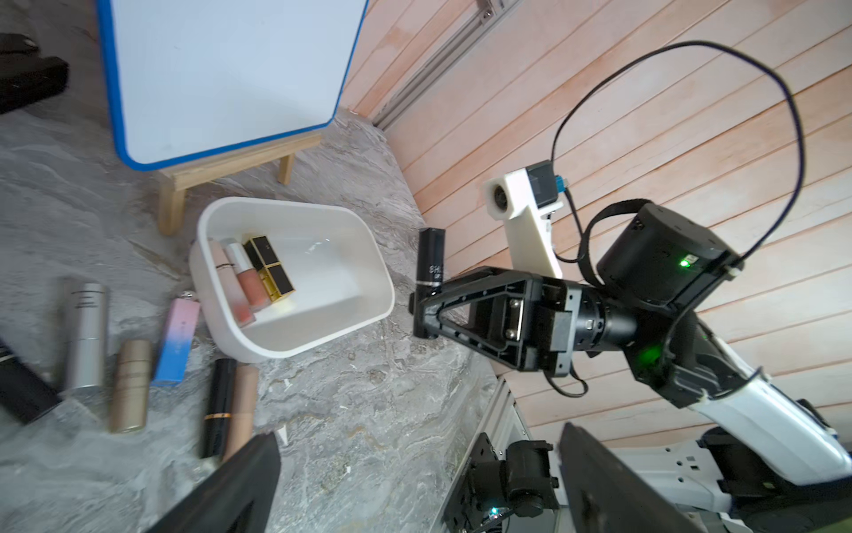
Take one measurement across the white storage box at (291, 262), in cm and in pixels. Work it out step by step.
Real span ≈ 23.8 cm
Edges: (199, 300), (370, 231)
Span in the image = √((370 − 199)² + (300 − 231)²) = 184 px
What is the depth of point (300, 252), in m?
0.413
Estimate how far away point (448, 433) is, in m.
0.516
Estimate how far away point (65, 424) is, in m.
0.204
